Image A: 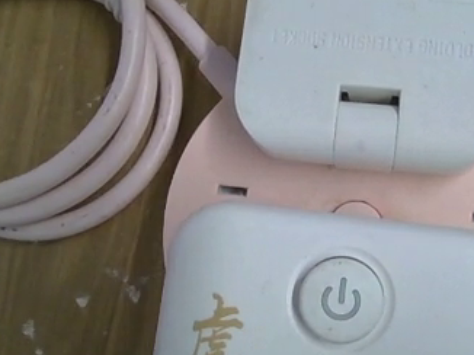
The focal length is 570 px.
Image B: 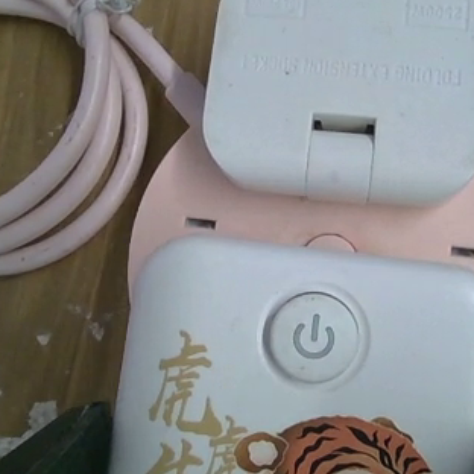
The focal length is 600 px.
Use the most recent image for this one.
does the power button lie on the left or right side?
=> right
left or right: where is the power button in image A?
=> right
